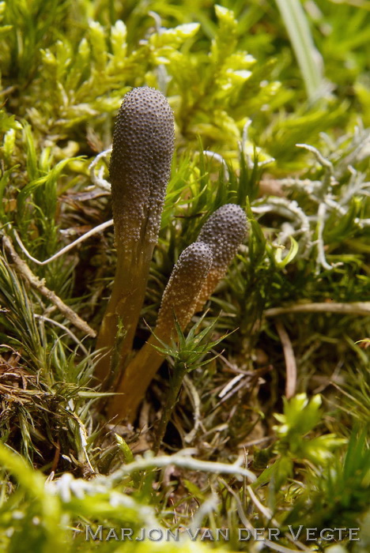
Query: What's the z-distance of the thin dry twig at (45, 290) from the camera?
Result: Roughly 9.6 centimetres.
Query: How far off is the surface at (59, 320) from whoever took this picture?
Result: Roughly 10.0 centimetres.
Query: Please report the distance between the lens and the surface at (149, 109).
Result: Roughly 8.4 centimetres.
Query: If I'm looking through this camera, how far away is the surface at (39, 405)?
Result: Roughly 8.6 centimetres.
